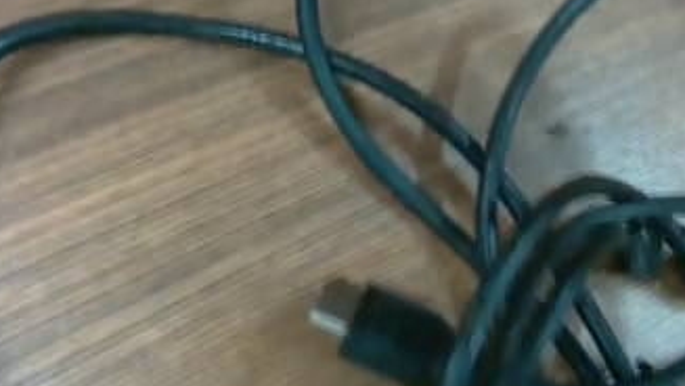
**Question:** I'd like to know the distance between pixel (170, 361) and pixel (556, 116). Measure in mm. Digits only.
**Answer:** 127

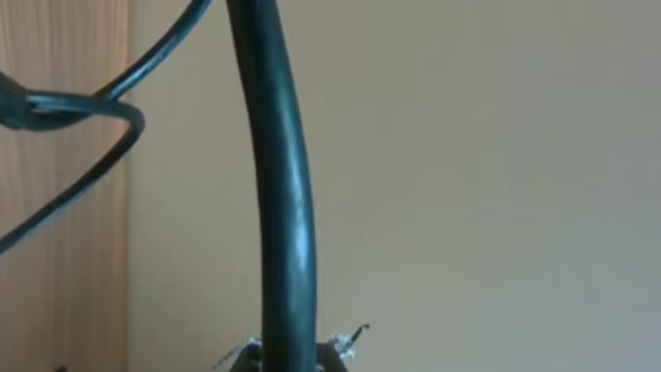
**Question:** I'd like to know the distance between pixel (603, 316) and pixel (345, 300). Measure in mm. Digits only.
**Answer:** 243

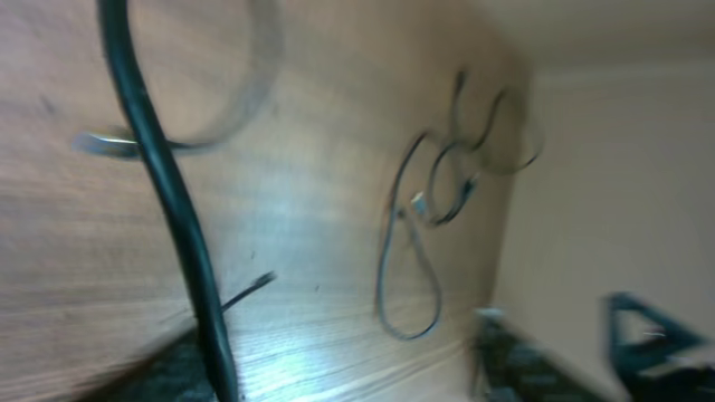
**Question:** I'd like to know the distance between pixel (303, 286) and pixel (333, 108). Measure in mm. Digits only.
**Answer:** 208

